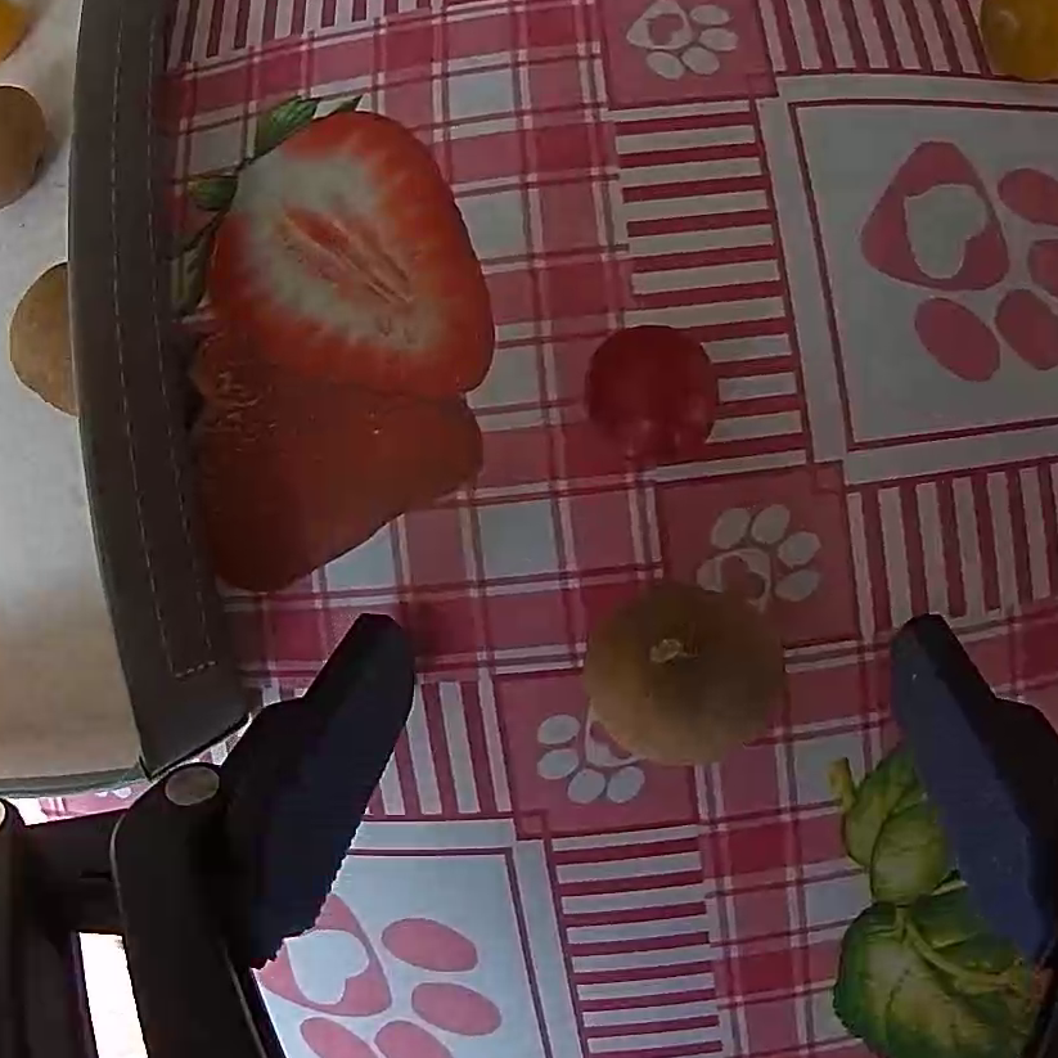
If a push sent the brownish-yellow round fruit at (688, 666) sliding toward the yellow tomato at (1030, 22), which direction would it head from the camera's viewpoint, left or right?
right

Suppose the brownish-yellow round fruit at (688, 666) was accidentally set down in the yellow tomato at (1030, 22)'s spot. To return it, should it go right or left in this view?
left

